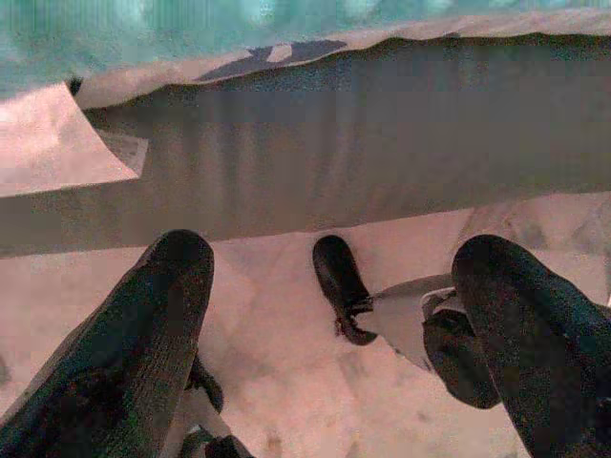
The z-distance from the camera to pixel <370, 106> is 18 cm.
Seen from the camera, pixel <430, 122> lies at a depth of 20 cm.
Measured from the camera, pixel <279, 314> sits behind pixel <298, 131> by 47 cm.
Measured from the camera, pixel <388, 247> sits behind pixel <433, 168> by 48 cm.
